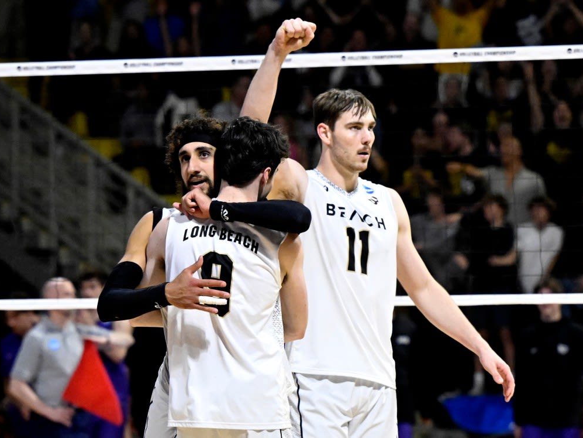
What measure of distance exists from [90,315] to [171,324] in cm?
778

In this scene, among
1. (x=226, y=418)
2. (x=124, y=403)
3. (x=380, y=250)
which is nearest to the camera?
(x=226, y=418)

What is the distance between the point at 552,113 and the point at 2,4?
7.53 m

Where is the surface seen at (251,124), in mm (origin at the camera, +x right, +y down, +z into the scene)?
(-158, -375, 6784)

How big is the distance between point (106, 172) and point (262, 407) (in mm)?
11806

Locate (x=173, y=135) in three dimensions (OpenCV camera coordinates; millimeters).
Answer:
(-536, -380, 7789)

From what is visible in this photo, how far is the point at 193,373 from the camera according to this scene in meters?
6.41

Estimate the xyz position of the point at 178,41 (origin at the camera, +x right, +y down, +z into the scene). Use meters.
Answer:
(-1.33, -2.08, 20.06)

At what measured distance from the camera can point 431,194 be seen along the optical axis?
15368mm

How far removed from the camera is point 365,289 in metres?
8.45

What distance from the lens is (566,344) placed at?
1506 centimetres

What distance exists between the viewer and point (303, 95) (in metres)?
17.4

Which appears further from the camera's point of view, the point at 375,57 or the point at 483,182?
the point at 483,182

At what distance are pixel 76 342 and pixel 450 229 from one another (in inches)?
145

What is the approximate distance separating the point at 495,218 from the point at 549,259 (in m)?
0.68

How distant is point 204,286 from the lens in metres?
6.11

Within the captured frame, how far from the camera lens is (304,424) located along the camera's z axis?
8.10 m

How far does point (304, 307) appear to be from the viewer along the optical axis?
7039mm

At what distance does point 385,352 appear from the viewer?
27.9 feet

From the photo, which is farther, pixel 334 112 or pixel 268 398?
pixel 334 112

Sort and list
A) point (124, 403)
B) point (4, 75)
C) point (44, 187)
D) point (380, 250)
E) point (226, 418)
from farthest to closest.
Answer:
1. point (44, 187)
2. point (124, 403)
3. point (4, 75)
4. point (380, 250)
5. point (226, 418)

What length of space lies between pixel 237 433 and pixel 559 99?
11508mm
